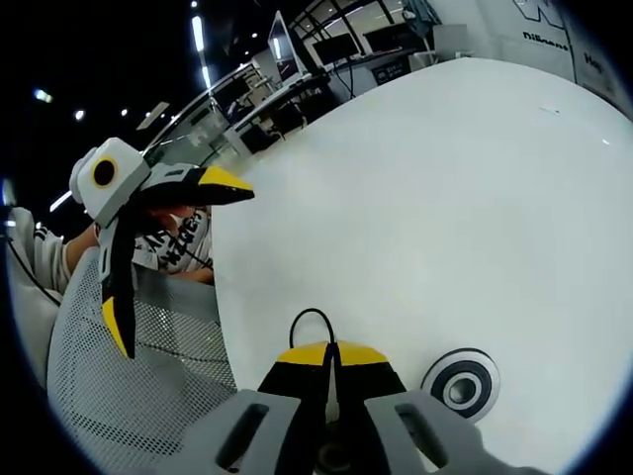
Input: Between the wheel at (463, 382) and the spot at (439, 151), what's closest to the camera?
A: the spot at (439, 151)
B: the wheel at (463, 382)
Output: B: the wheel at (463, 382)
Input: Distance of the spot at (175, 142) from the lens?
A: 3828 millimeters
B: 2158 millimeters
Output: A: 3828 millimeters
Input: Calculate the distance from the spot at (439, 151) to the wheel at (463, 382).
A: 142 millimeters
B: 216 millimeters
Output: B: 216 millimeters
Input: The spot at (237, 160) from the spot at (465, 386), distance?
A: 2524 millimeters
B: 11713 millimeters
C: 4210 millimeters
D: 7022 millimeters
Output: C: 4210 millimeters
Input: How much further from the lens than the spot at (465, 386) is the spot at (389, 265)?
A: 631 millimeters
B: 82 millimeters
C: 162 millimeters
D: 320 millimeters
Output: B: 82 millimeters
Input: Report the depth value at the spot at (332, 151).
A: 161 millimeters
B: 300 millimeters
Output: B: 300 millimeters
